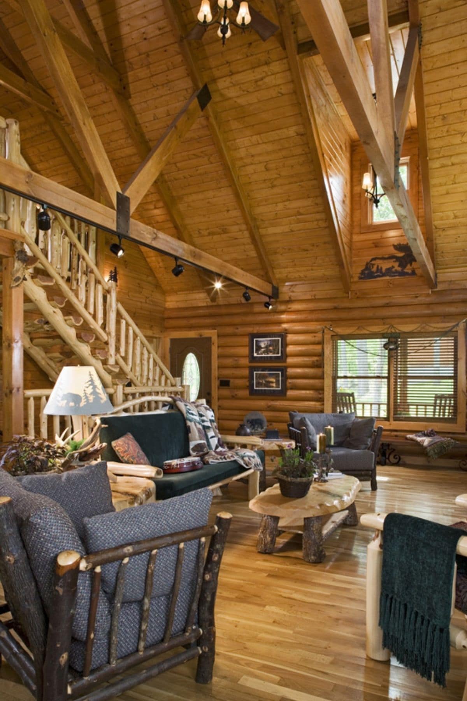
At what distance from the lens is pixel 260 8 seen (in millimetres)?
6145

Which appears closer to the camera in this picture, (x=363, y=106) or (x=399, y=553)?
(x=399, y=553)

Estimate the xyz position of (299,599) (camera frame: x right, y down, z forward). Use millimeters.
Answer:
(429, 1629, 3262)

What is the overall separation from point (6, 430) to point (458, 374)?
6776mm

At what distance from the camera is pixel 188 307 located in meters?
10.4

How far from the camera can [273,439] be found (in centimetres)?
672

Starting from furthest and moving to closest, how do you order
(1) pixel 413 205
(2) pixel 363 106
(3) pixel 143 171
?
(1) pixel 413 205 > (3) pixel 143 171 > (2) pixel 363 106

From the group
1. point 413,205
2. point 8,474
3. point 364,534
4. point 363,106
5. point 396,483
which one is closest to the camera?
point 8,474

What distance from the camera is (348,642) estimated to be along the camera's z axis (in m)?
2.74

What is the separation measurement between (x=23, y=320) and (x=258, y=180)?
13.6ft

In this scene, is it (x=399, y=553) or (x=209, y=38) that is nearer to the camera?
(x=399, y=553)

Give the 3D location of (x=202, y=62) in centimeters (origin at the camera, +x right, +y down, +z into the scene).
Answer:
(-42, -392, 680)

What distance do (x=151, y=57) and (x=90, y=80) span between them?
3.54ft

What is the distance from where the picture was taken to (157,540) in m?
1.92

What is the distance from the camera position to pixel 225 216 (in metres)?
8.55

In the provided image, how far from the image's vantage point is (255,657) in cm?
257

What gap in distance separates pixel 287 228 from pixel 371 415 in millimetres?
3581

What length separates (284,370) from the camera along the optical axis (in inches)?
373

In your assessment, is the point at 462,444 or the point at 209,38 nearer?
the point at 209,38

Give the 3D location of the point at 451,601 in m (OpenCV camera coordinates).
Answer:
(0.95, 1.09, 2.16)

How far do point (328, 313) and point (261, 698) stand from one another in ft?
24.5

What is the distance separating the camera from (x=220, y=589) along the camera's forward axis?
3396mm

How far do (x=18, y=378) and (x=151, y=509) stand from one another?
366 cm
